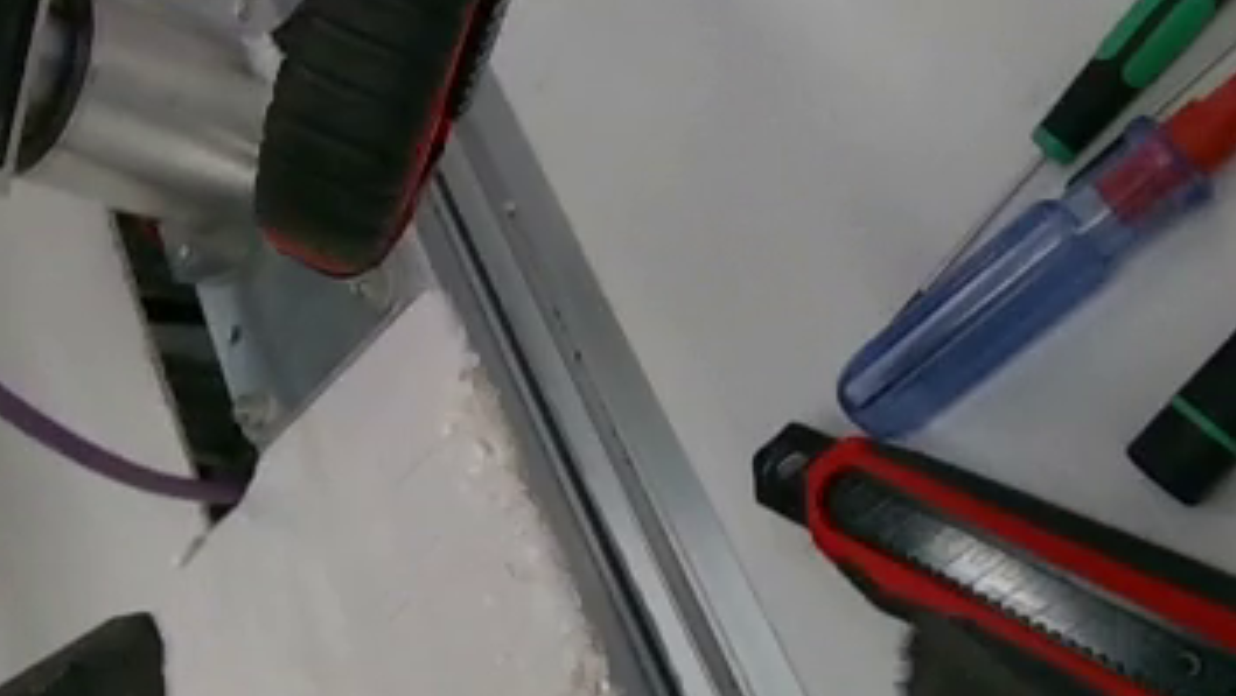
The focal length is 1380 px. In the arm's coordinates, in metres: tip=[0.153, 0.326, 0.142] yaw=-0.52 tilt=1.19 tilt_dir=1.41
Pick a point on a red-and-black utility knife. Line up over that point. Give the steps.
Red-and-black utility knife: pixel (1195, 648)
Spot straight below the gripper: (1064, 680)
Error right in the picture ≈ 0.028 m
Error up in the picture ≈ 0.005 m
Picture right, in the arm's axes = (cos(yaw), sin(yaw)) = (cos(-0.52), sin(-0.52)) = (0.868, -0.497)
Picture up, in the arm's axes = (-sin(yaw), cos(yaw)) = (0.497, 0.868)
Move = error right × picture right + error up × picture up = 0.028 × (0.868, -0.497) + 0.005 × (0.497, 0.868) = (0.027, -0.010) m
Goal = tip + move = (0.153, 0.326) + (0.027, -0.010) = (0.180, 0.316) m
Distance to move = √(0.027² + (-0.010)²) = 0.029 m
Lined up already (within 0.02 m)? 0.029 ≥ 0.02, so no
